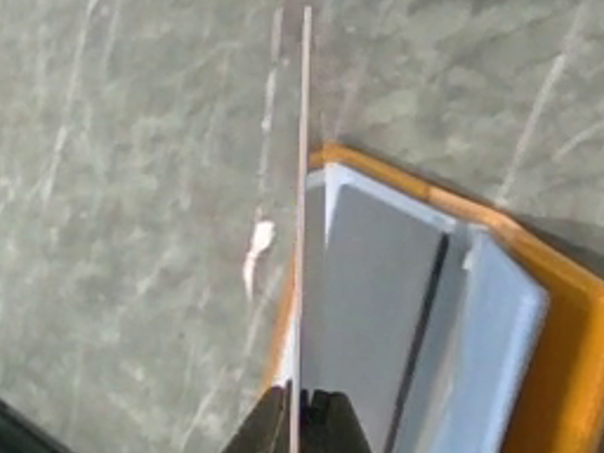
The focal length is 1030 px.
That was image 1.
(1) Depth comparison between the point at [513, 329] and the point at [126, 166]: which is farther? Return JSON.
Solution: {"result": "point at [126, 166]"}
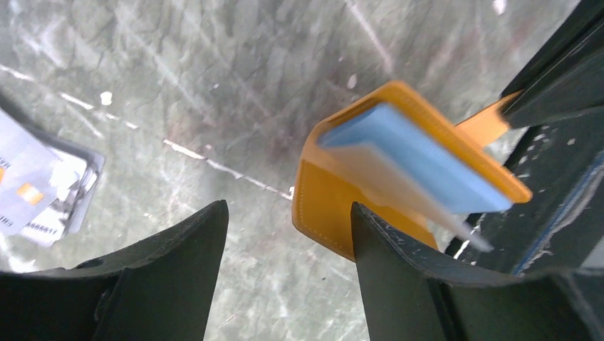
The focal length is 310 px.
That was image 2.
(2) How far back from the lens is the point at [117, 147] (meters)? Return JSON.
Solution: {"result_m": 0.179}
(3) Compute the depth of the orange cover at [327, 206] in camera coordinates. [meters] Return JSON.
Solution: {"result_m": 0.154}
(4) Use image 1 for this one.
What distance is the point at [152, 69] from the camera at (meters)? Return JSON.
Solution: {"result_m": 0.460}
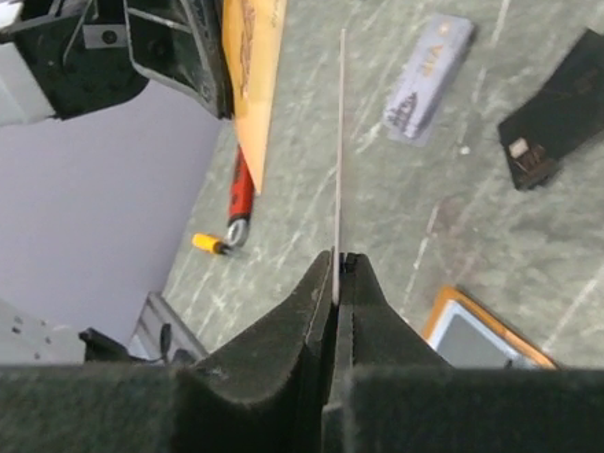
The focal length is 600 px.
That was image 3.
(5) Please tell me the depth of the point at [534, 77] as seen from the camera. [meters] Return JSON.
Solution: {"result_m": 0.357}
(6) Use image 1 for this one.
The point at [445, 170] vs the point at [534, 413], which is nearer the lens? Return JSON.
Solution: {"result": "point at [534, 413]"}
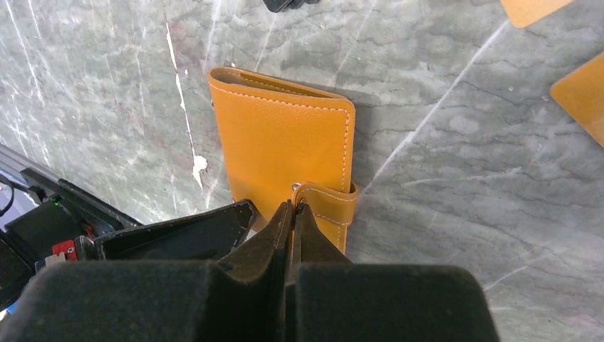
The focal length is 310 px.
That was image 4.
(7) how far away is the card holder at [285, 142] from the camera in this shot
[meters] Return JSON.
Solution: {"result_m": 0.142}
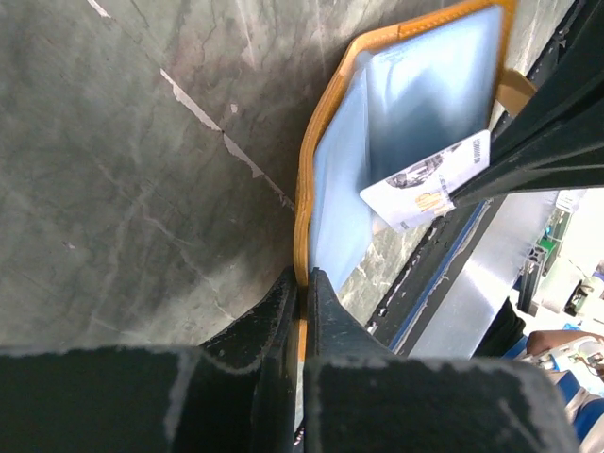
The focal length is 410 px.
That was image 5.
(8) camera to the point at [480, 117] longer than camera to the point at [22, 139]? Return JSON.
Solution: {"result": true}
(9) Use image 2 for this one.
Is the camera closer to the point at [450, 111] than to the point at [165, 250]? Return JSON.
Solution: {"result": false}
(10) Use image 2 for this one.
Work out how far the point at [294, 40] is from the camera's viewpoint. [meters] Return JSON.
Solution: {"result_m": 0.178}
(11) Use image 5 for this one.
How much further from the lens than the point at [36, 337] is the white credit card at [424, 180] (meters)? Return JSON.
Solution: {"result_m": 0.063}
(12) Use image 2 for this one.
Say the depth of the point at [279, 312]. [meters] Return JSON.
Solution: {"result_m": 0.231}
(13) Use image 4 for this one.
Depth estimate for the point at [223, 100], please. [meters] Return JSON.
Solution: {"result_m": 0.142}
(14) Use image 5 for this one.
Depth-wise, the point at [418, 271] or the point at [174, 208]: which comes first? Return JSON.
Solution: {"result": "point at [174, 208]"}
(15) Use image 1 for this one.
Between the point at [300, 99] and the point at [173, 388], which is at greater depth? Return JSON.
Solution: {"result": "point at [173, 388]"}
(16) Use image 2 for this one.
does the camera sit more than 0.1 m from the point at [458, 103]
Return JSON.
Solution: {"result": true}
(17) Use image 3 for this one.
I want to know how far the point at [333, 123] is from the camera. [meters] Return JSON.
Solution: {"result_m": 0.568}
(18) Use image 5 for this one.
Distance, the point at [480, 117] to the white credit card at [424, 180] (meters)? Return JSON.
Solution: {"result_m": 0.054}
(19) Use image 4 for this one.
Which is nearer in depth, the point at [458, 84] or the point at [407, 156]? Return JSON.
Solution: {"result": "point at [458, 84]"}
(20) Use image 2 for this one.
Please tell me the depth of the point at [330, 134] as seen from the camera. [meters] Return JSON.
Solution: {"result_m": 0.160}
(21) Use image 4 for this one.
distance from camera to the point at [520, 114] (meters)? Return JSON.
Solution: {"result_m": 0.105}
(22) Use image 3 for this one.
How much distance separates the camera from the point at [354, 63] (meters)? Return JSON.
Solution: {"result_m": 0.568}
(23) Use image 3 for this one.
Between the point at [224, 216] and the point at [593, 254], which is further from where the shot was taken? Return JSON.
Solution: {"result": "point at [224, 216]"}
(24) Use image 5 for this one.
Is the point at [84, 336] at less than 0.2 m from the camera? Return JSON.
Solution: {"result": true}
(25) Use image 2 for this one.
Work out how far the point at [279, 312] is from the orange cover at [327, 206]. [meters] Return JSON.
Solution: {"result_m": 0.121}
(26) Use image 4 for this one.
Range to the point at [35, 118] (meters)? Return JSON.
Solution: {"result_m": 0.322}
